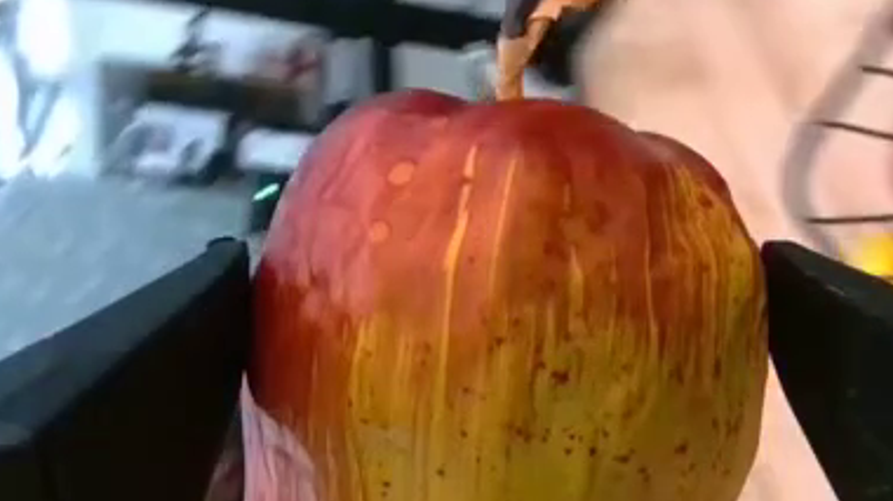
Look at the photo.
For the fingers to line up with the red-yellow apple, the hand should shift 5mm left.
